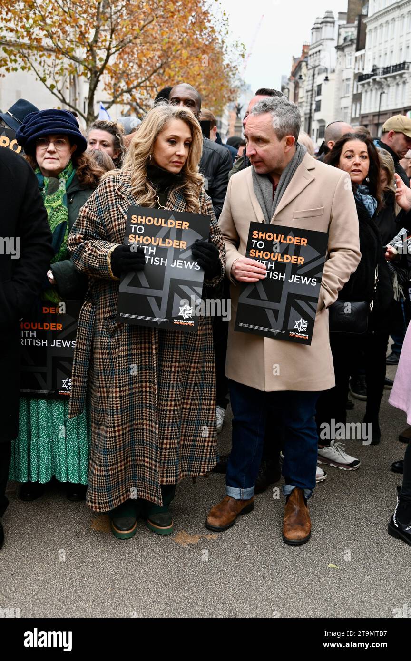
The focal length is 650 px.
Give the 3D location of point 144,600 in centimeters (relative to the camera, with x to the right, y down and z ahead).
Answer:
(-28, 125, 301)

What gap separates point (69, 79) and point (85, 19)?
27.6 ft

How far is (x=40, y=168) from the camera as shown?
3699 mm

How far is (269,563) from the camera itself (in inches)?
133

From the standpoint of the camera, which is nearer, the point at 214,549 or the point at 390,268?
the point at 214,549

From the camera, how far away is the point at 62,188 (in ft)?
11.9

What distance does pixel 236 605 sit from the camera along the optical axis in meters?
3.00

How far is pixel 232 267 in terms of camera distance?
136 inches

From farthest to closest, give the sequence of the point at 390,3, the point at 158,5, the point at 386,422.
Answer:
the point at 390,3
the point at 158,5
the point at 386,422

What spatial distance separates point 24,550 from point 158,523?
2.38ft

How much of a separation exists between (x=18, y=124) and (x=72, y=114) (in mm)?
567

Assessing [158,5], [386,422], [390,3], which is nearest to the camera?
[386,422]

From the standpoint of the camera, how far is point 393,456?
4.84 m

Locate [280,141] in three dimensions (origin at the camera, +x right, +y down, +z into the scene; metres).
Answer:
(0.39, -0.97, 3.34)

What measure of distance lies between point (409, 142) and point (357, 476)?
3.91 m

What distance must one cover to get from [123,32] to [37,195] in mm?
15306

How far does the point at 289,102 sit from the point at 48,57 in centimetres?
1420

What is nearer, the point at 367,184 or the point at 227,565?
the point at 227,565

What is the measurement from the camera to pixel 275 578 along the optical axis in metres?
3.23

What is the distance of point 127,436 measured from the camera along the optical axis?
346 cm

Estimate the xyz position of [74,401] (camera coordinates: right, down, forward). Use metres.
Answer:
(-0.71, 0.38, 3.52)

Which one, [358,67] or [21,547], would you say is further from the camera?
[358,67]
